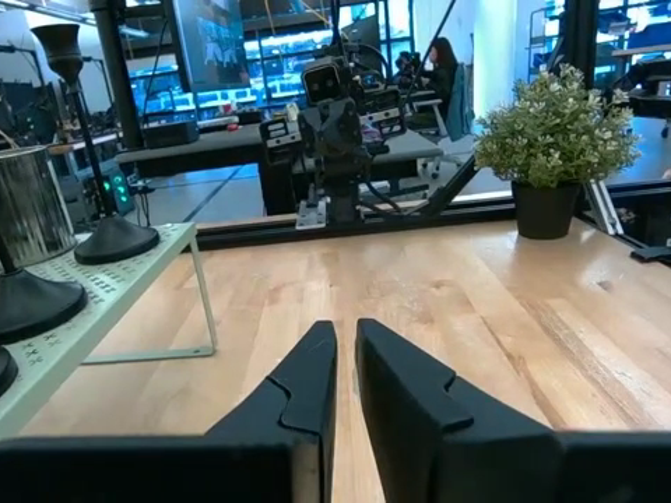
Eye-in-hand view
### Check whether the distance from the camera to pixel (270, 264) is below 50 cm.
No

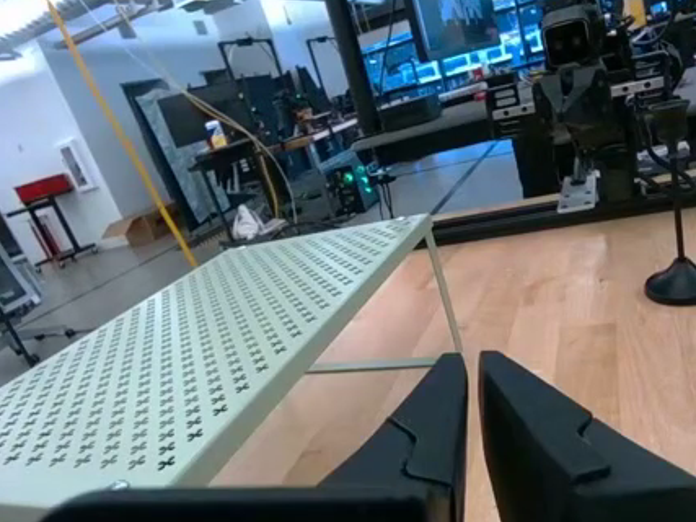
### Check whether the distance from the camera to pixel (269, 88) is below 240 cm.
No

